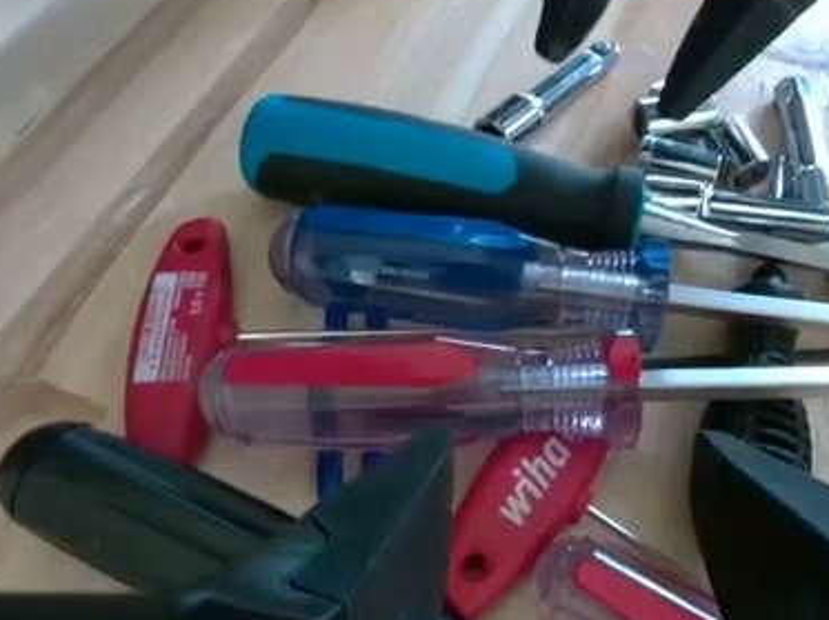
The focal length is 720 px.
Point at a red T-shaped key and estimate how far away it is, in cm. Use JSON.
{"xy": [516, 498], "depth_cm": 17.2}
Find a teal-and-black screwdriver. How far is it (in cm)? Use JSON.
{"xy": [438, 165], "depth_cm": 20.3}
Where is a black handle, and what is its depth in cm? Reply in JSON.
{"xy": [105, 498], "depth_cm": 15.6}
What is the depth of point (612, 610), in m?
0.16
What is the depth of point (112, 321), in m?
0.21
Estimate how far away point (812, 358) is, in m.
0.21
